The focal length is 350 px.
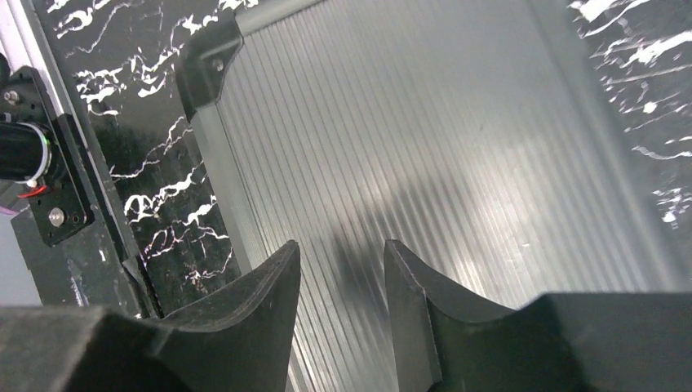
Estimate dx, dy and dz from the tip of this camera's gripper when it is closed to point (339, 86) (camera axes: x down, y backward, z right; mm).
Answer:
(-100, -105, -4)

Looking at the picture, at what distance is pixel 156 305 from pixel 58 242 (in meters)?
0.14

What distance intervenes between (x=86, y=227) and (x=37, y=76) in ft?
0.60

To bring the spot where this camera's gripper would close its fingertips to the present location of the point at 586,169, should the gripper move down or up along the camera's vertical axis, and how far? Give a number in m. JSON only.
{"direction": "up", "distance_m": 0.038}

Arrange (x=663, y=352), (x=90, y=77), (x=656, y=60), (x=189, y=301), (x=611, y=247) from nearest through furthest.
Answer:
(x=663, y=352)
(x=611, y=247)
(x=656, y=60)
(x=189, y=301)
(x=90, y=77)

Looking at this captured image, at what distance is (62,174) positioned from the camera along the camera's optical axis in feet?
1.25

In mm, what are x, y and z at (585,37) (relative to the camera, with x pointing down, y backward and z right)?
(-117, -251, 172)

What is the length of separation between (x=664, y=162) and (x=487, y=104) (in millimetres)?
131

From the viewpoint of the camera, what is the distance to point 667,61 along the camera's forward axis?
0.781 feet

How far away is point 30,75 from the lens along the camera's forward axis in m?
0.39

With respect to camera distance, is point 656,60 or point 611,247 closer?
point 611,247

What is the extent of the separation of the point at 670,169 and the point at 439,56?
17.5 centimetres

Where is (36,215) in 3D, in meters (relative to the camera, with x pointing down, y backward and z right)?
(0.017, -0.392, -0.348)

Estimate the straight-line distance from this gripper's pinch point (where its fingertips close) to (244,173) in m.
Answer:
0.15

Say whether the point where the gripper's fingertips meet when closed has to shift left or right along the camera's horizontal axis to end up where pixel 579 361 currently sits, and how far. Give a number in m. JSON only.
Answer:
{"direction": "right", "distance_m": 0.022}

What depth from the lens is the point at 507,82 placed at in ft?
0.75

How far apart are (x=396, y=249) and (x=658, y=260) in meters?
0.19

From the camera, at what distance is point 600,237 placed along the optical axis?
0.707ft

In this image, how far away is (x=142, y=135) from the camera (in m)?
0.36

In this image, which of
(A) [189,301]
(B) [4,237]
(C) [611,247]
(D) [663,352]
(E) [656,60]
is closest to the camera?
(D) [663,352]

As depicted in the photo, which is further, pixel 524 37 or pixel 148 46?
pixel 148 46

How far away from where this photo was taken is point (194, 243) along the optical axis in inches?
13.47

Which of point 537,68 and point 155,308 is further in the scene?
point 155,308

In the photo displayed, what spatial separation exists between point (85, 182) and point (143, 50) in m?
0.16

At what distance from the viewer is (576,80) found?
0.732 feet

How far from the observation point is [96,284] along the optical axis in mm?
378

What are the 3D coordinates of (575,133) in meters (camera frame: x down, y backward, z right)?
(-0.041, -0.220, 0.144)
